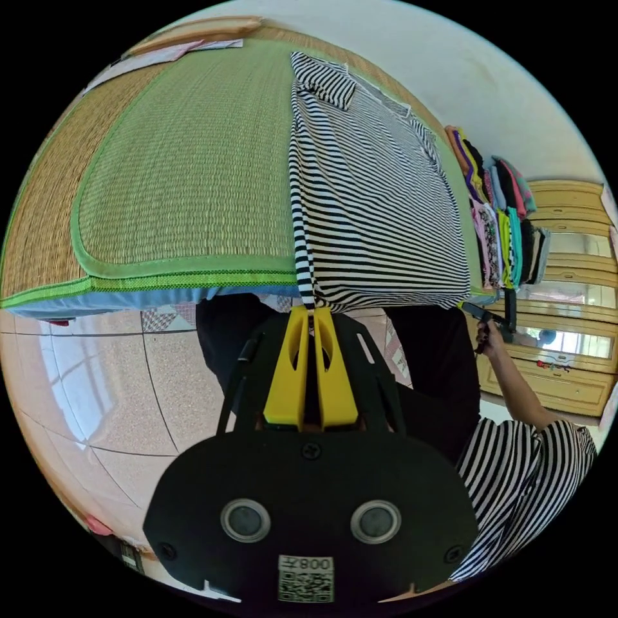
Query: Pixel 170,280 vs pixel 261,217, which is nearer the lens? Answer in JSON.
Result: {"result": "pixel 170,280"}
Query: Of pixel 363,438 and pixel 339,163, which lies nearer to the camera? Answer in JSON.
Result: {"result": "pixel 363,438"}
Query: Between pixel 163,223 and pixel 309,465, what's closest to the camera? Answer in JSON.
Result: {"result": "pixel 309,465"}
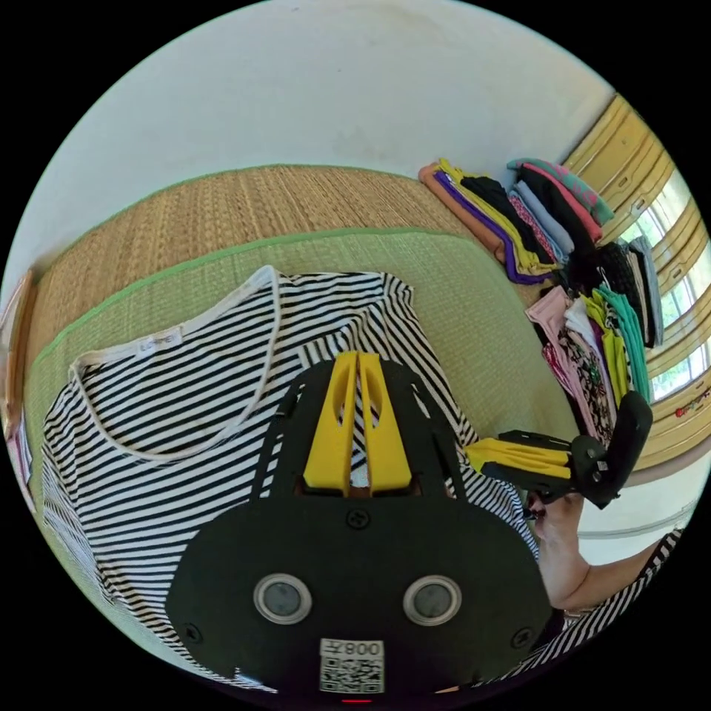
Query: Pixel 413,281 vs pixel 299,311, which is nearer the lens? Answer in JSON.
Result: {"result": "pixel 299,311"}
Query: Of pixel 312,455 and pixel 189,481, which lies nearer to the camera? Answer in JSON.
Result: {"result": "pixel 312,455"}
Query: Between pixel 395,325 and pixel 488,362, what's closest to the camera? Answer in JSON.
Result: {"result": "pixel 395,325"}
